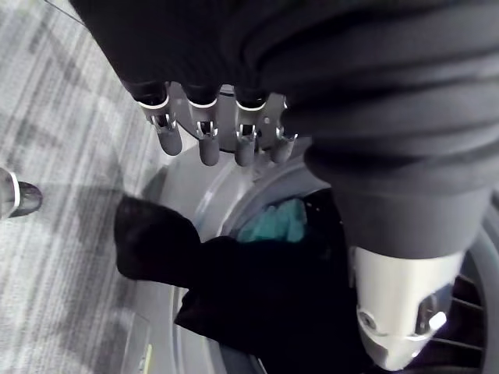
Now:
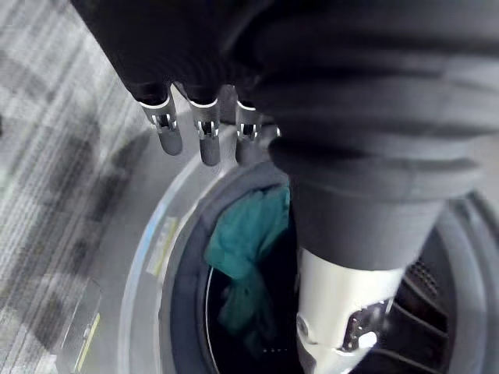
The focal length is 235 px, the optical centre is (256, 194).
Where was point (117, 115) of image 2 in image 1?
[135, 160]
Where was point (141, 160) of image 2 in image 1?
[162, 196]
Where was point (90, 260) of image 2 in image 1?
[132, 296]
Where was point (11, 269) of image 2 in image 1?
[65, 316]
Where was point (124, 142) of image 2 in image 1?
[144, 182]
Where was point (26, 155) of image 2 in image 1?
[64, 211]
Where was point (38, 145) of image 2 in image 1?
[73, 201]
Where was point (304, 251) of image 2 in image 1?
on the gripper
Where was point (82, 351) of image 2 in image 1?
out of view
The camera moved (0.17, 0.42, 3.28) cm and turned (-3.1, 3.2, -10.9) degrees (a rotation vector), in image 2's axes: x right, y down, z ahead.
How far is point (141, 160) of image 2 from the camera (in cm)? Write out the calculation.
Match in image 1: (162, 196)
Lens distortion: small
Without the rotation = (162, 196) rotated by (3.1, -3.2, 10.9) degrees = (149, 164)
Shift in x = 149 − 141 = 8 px, too small to triangulate
Depth by eye ≈ 55.2 cm
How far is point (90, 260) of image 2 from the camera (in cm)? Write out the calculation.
Match in image 1: (132, 296)
Lens distortion: small
Without the rotation = (132, 296) rotated by (3.1, -3.2, 10.9) degrees = (101, 258)
Shift in x = 101 − 90 = 11 px
Pixels from centre = 101 − 256 = -155 px
Depth = (focal length × move right − pixels from centre × move ahead) ÷ shift = (235 × 0.17 − (-155) × 3.28) ÷ 11 = (39.95 − (-508.4)) ÷ 11 = 548.35 ÷ 11 = 49.9 cm
